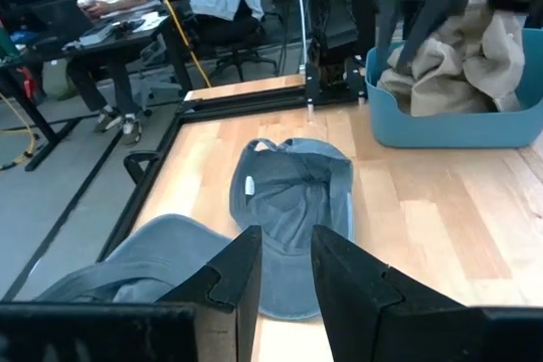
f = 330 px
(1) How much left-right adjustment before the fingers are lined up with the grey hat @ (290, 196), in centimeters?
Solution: Best guess: 3.9 centimeters to the right.
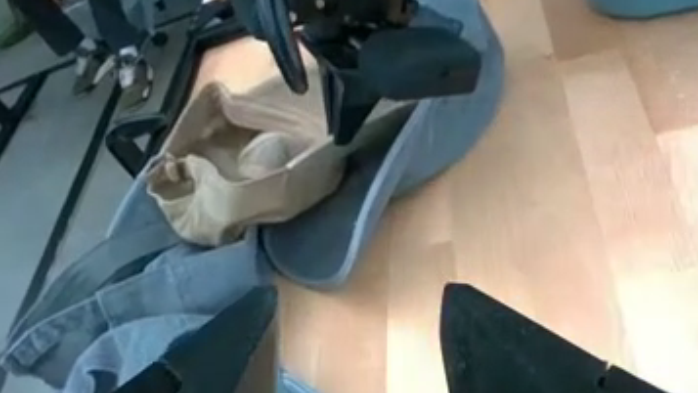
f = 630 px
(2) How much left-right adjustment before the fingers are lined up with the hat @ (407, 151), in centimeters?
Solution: Best guess: 6.4 centimeters to the right.
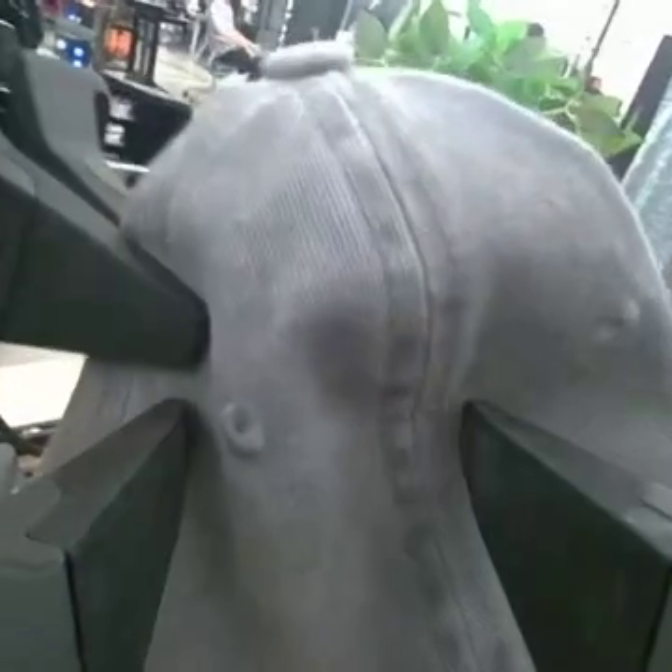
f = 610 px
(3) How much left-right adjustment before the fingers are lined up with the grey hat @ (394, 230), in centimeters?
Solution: Best guess: 1.0 centimeters to the right.
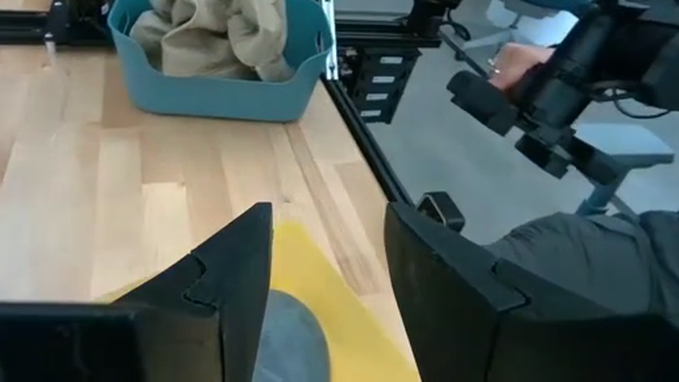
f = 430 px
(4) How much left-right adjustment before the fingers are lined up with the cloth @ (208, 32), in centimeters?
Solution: Best guess: 10.3 centimeters to the left.
